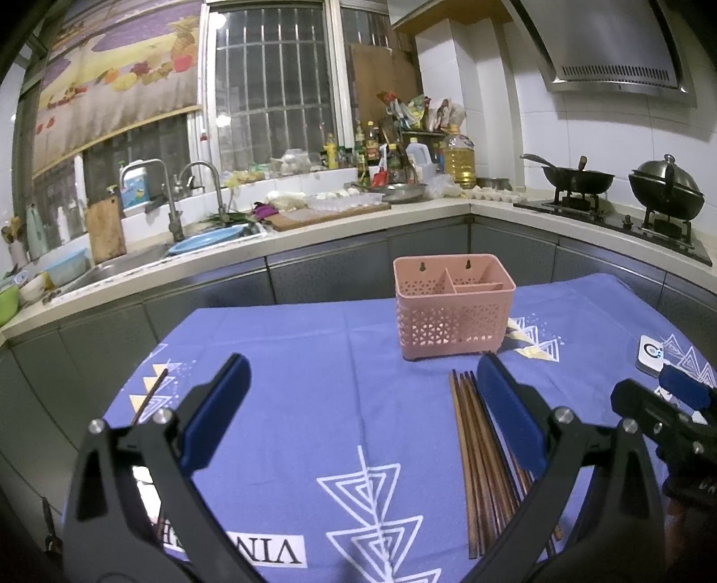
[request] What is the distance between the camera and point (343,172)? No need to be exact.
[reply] about 49 inches
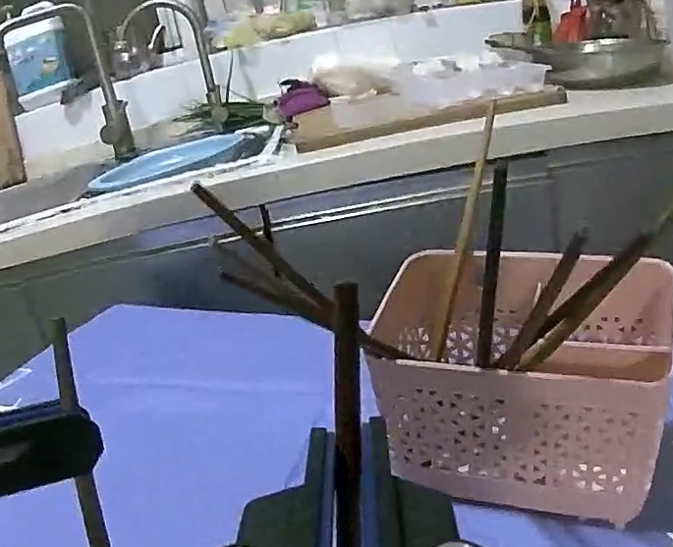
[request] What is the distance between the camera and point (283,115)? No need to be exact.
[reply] about 40 inches
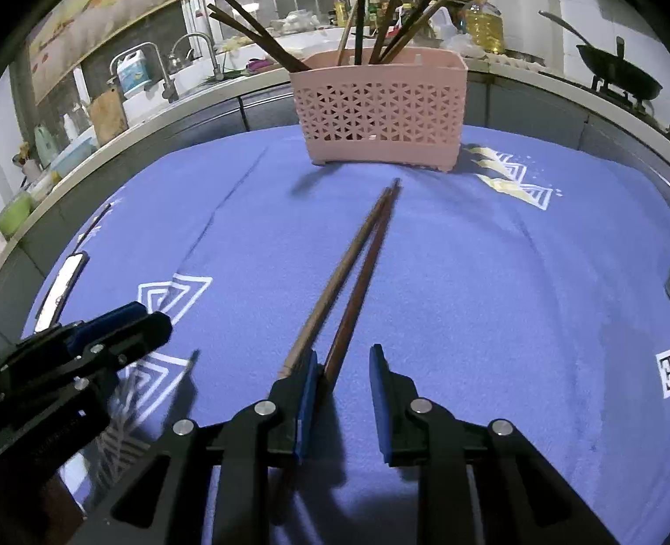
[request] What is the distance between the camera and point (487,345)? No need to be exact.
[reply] about 5 inches
